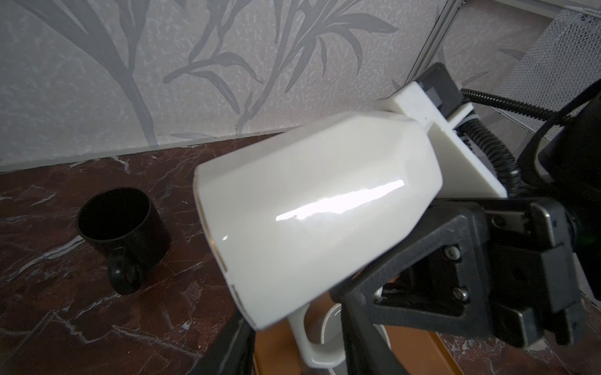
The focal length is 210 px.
### If someone meant to list the white mug near 310,201 and the black mug near 120,224 from right to left but mistakenly went left to right, which would they name first, the black mug near 120,224 or the white mug near 310,201?
The black mug

### In a mirrored copy of the camera image, which side of the black mug near 120,224 would the white mug near 310,201 appear on: right or left?
Left

